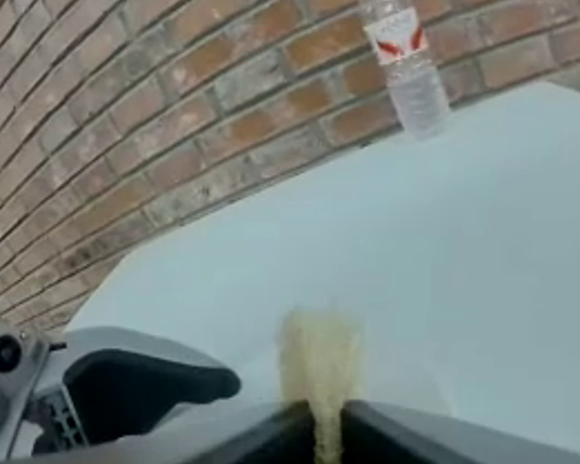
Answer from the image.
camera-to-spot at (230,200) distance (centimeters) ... 58.0
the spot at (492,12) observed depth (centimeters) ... 35.6
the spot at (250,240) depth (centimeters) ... 41.1
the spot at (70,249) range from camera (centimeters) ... 72.5
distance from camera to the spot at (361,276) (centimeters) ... 24.7
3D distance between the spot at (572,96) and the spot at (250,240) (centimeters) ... 43.2
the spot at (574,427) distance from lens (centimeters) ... 9.4
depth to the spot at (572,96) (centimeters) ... 30.3
